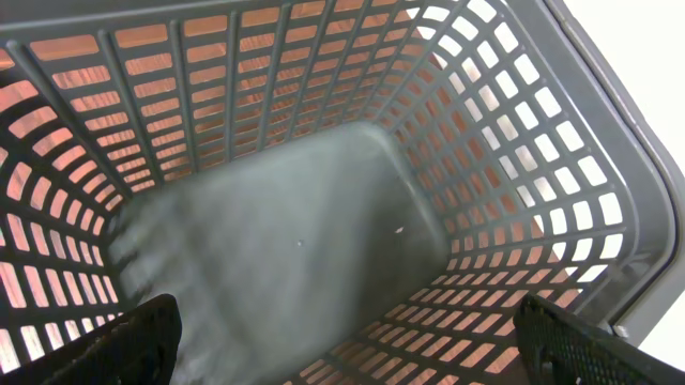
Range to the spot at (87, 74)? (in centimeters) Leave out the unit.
19.8
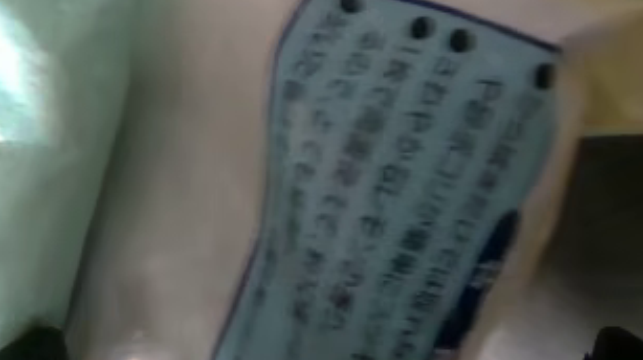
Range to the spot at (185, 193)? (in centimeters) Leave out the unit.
9.2
